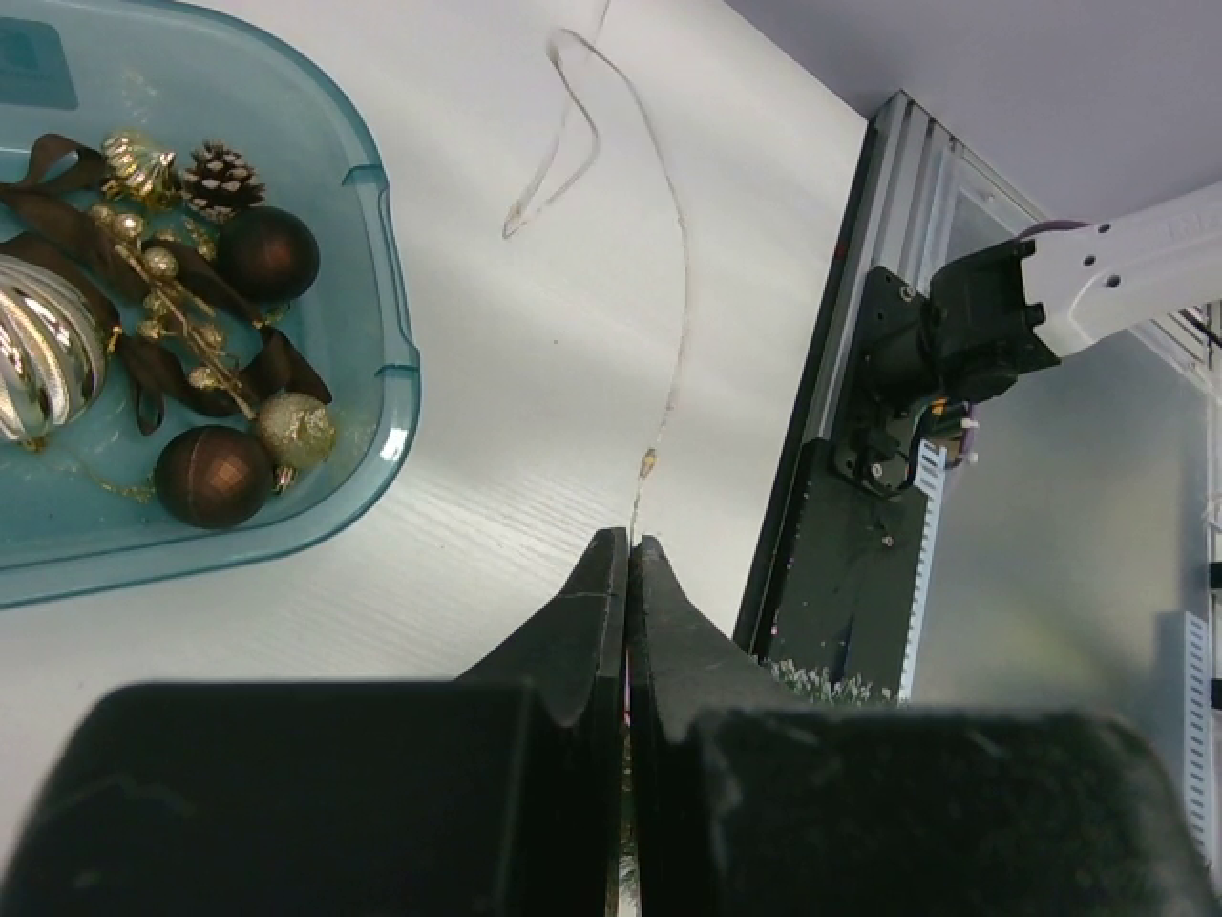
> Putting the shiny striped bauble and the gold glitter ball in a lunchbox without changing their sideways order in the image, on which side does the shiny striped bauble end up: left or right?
Left
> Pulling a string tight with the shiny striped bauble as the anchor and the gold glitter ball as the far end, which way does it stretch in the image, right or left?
Right
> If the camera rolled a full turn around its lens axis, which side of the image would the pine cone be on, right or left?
Left
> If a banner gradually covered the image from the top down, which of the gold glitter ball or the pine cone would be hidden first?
The pine cone
